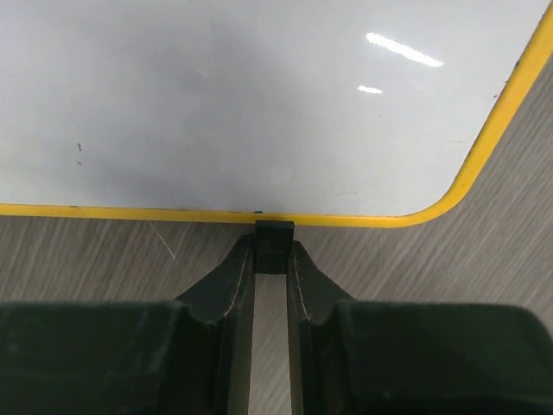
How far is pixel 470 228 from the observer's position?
0.151m

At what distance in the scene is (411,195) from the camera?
151 mm

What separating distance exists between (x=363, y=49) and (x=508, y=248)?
4.33 inches

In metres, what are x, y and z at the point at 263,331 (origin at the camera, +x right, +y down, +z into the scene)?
(-0.007, 0.059, 0.161)

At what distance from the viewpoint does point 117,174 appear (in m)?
0.144

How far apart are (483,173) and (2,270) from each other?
22.2 centimetres

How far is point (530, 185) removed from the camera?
5.79 inches

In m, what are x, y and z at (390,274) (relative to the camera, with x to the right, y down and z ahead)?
(0.052, 0.031, 0.155)

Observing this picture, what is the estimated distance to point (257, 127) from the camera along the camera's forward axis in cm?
13.9

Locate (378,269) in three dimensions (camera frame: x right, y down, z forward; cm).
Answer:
(4.6, 2.8, 15.5)

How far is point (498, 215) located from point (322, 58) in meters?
0.104

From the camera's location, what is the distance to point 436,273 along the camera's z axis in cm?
15.5

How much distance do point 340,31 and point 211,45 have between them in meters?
0.049

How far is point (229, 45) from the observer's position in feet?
0.415

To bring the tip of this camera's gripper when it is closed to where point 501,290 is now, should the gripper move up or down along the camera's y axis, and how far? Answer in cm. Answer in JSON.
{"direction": "down", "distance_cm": 2.1}

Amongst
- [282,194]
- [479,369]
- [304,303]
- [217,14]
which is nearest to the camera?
[479,369]

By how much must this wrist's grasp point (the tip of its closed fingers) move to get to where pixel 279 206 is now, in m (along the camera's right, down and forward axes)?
(0.004, -0.018, 0.001)

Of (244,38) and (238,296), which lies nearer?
(238,296)

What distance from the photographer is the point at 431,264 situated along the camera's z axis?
154 millimetres

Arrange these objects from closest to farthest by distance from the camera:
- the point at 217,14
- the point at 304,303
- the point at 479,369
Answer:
the point at 479,369 < the point at 304,303 < the point at 217,14

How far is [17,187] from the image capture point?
0.145 m

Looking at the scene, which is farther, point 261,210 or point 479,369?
point 261,210

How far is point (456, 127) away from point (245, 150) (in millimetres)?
91

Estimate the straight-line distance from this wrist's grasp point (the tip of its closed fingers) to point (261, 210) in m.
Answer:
0.017

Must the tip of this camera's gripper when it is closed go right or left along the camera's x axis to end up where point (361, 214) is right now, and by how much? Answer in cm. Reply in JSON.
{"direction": "right", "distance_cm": 4.1}

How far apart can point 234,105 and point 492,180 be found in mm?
116
